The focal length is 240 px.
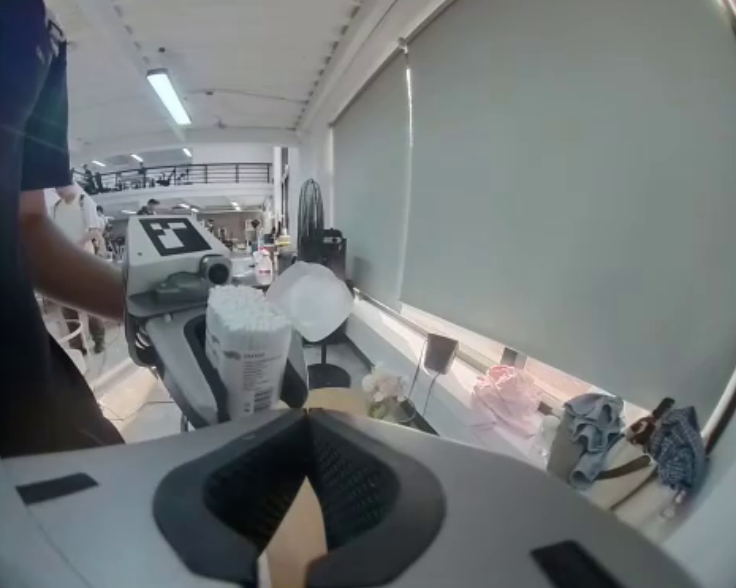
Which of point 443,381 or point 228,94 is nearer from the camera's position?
point 443,381

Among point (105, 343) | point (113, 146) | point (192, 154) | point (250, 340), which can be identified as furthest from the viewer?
point (192, 154)

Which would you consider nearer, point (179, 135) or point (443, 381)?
point (443, 381)

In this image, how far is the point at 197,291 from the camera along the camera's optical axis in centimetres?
15.8

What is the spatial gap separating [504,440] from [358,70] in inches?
112.93

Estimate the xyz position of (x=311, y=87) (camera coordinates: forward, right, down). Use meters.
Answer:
(2.307, -0.565, -2.533)

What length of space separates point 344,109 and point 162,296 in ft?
9.987

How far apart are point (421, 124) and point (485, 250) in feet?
3.110

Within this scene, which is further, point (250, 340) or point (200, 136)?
point (200, 136)

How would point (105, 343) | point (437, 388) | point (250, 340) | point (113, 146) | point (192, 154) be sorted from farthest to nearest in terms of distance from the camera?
point (192, 154), point (113, 146), point (105, 343), point (437, 388), point (250, 340)

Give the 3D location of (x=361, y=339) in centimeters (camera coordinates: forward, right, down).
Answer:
(210.2, -5.0, 39.8)

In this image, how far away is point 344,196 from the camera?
2650 mm

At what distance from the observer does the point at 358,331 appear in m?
2.143

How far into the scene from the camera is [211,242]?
18.7 centimetres

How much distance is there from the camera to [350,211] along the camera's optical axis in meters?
2.543

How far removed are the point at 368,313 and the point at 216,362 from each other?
6.815ft

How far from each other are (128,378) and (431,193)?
2625 mm

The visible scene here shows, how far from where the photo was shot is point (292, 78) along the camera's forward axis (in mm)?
2039

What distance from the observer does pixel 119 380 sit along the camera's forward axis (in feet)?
3.869

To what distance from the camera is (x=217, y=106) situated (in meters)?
2.197

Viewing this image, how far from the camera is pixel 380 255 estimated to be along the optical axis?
2.071 m

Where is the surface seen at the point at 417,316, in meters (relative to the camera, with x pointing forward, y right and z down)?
(1.732, 0.353, 0.163)
